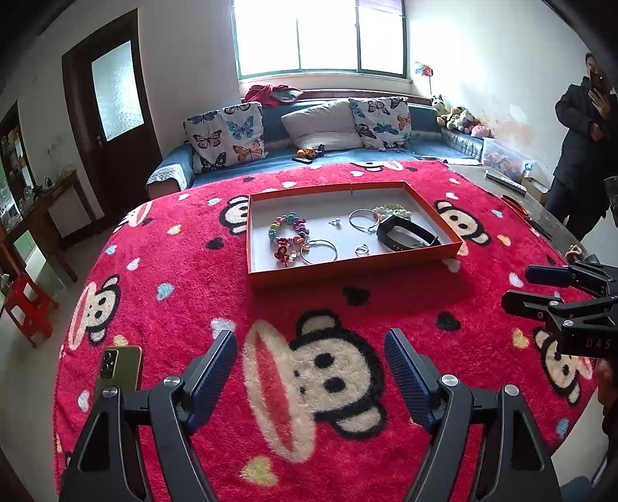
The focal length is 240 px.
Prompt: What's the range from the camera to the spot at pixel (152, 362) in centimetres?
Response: 21.0 centimeters

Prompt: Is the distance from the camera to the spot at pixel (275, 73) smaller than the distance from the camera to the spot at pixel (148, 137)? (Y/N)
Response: N

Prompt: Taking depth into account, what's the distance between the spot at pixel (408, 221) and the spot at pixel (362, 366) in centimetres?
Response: 23.7 centimeters

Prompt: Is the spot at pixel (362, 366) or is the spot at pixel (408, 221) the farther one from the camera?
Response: The spot at pixel (408, 221)

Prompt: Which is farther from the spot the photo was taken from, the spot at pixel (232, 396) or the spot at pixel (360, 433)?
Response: The spot at pixel (232, 396)

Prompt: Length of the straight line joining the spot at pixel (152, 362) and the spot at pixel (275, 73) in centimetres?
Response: 280.0 centimeters

